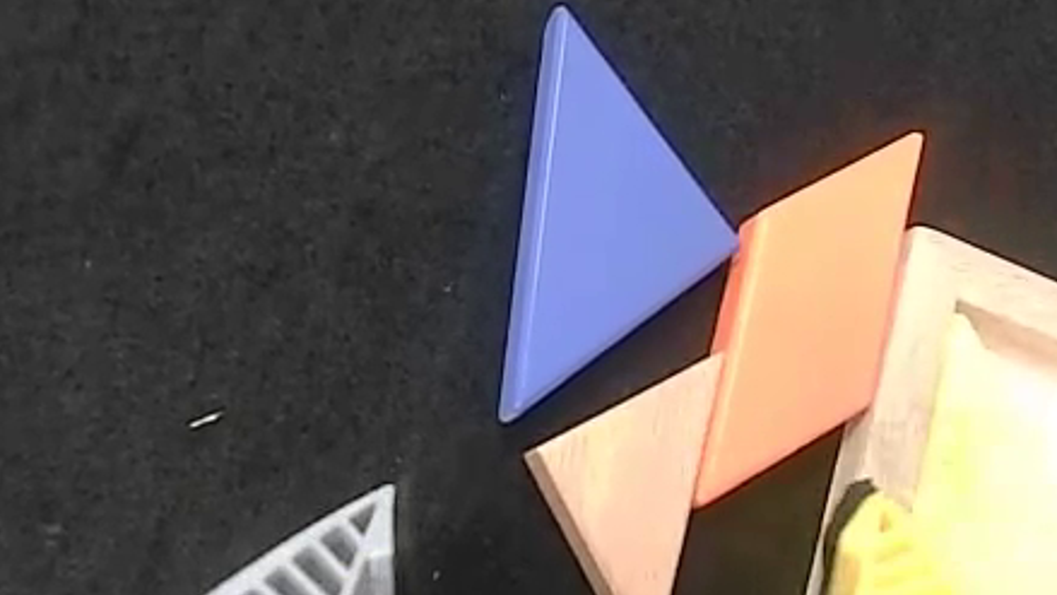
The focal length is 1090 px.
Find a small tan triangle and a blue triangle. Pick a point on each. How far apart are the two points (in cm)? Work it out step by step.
Small tan triangle: at (619, 475), depth ≈ 15.6 cm
Blue triangle: at (619, 225), depth ≈ 16.5 cm
Gap in the image plane ≈ 3.7 cm
Depth gap = 16.5 - 15.6 = 0.9 cm
Total distance = √(gap in the image plane² + depth gap²) = √(3.7² + 0.9²) = 3.8 cm
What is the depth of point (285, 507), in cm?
15.4
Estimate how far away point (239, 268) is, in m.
0.16
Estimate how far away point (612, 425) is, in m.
0.16
